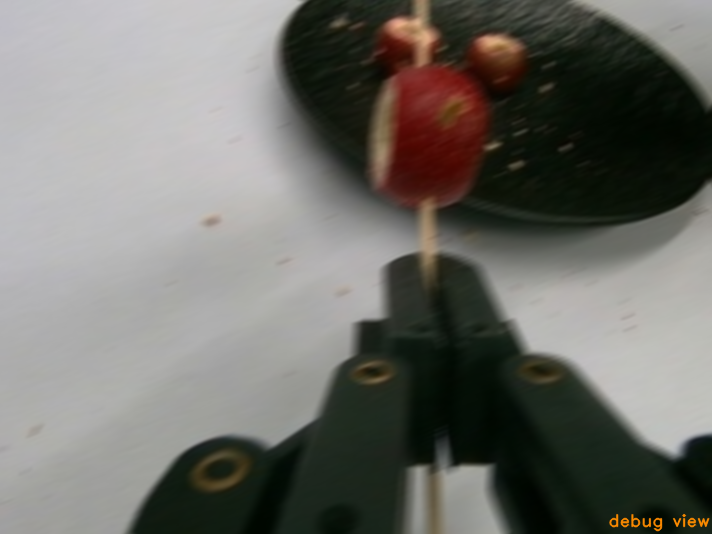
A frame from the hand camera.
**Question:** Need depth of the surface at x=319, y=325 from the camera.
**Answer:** 156mm

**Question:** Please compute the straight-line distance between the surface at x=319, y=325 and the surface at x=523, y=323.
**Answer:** 70mm

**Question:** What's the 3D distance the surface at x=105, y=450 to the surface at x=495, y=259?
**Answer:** 139mm

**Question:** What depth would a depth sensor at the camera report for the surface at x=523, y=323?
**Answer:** 164mm

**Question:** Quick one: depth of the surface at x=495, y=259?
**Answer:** 181mm

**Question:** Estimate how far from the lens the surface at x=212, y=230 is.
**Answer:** 177mm

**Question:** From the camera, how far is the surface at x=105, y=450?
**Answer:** 128mm

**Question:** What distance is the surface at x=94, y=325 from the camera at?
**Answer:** 150mm

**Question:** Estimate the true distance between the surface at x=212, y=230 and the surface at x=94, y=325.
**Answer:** 50mm

